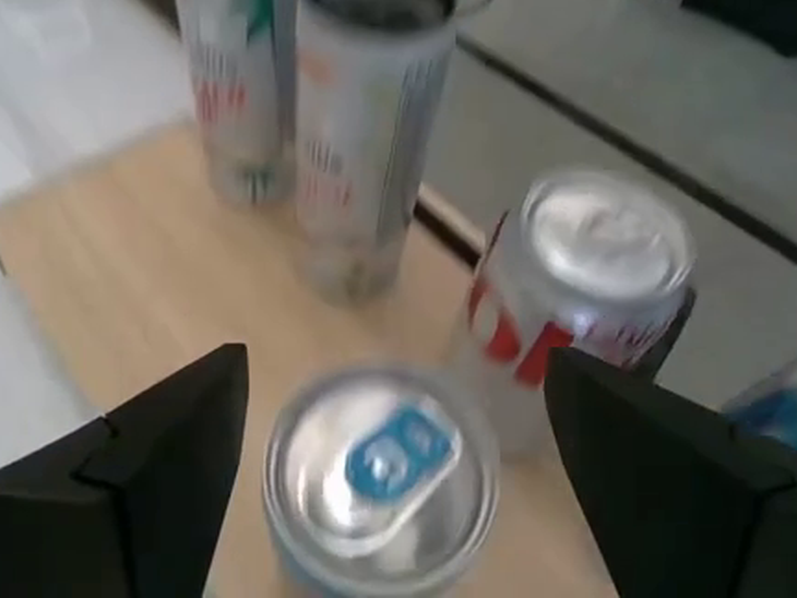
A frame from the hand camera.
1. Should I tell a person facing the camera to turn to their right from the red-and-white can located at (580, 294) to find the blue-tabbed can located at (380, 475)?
Yes
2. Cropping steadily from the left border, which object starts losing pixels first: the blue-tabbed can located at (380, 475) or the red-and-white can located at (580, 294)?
The blue-tabbed can
